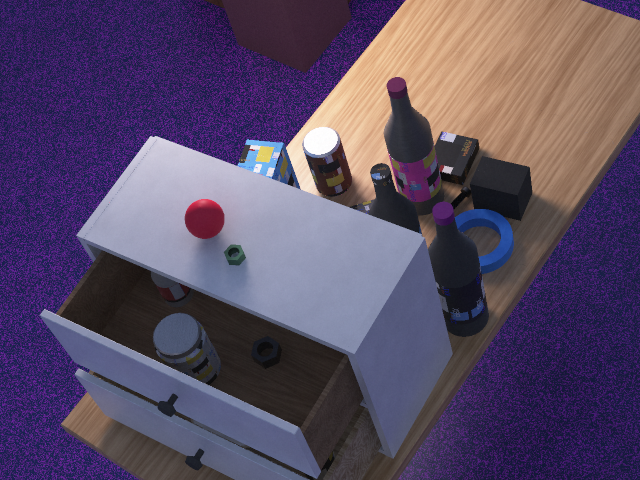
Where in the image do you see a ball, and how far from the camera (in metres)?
(204, 218), 1.789 metres

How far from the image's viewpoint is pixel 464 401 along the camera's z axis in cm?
273.8

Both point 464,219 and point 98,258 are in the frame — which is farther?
point 464,219

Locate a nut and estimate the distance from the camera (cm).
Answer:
[234,259], 178.6 cm

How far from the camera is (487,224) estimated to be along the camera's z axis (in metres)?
2.14

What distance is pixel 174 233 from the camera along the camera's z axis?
1.85 m

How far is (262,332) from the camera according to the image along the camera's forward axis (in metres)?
1.91

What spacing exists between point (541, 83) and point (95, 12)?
1732 mm

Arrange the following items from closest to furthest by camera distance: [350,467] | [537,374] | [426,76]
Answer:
[350,467], [426,76], [537,374]

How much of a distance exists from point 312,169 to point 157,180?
1.205ft

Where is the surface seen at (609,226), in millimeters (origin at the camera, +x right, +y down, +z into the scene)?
(657, -31, 2906)

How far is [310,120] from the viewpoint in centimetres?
235.7

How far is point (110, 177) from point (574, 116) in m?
1.43

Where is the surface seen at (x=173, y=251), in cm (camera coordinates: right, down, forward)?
(-20.9, 1.6, 183.2)

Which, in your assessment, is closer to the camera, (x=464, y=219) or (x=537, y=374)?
(x=464, y=219)

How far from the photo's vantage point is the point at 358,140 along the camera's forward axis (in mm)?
2308

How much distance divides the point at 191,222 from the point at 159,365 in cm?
20.5

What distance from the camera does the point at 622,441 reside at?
261.7 cm

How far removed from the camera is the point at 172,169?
1.92m
